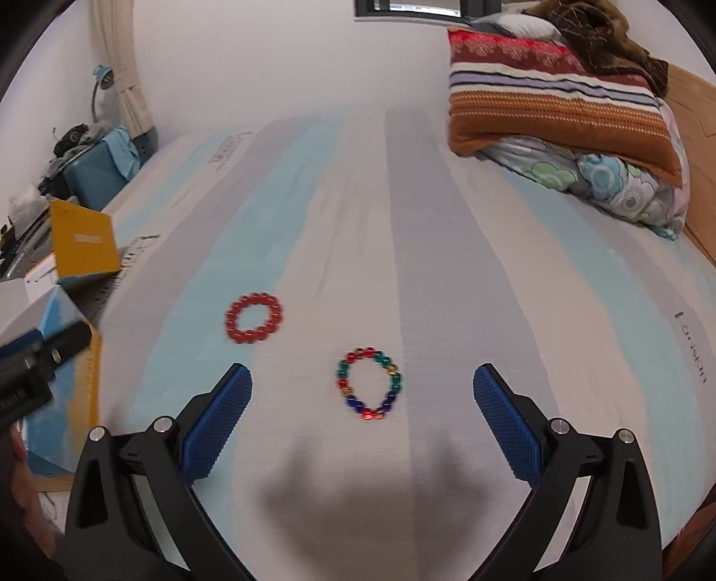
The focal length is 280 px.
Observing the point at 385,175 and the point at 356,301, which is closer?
the point at 356,301

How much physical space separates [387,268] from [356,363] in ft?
0.456

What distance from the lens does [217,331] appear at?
0.922ft

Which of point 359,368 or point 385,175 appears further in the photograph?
point 385,175

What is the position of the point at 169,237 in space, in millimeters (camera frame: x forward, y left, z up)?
(441, 390, 107)

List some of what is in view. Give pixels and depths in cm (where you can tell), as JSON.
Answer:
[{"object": "multicolour bracelet", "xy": [368, 383]}, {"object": "mattress", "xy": [448, 268], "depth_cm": 34.1}]

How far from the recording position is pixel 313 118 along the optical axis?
0.846 metres

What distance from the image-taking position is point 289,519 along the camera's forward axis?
0.151m

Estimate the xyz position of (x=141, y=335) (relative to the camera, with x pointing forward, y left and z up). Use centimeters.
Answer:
(27.3, 29.7, -5.9)

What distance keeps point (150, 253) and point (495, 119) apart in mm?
811

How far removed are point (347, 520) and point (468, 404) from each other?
0.142m

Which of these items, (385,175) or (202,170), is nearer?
(385,175)

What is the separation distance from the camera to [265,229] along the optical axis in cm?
42.5

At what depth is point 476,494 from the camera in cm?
16.0

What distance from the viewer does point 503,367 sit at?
0.782ft

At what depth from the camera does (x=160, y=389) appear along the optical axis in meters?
0.223

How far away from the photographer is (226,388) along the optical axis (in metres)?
0.086

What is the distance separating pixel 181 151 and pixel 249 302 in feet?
3.014
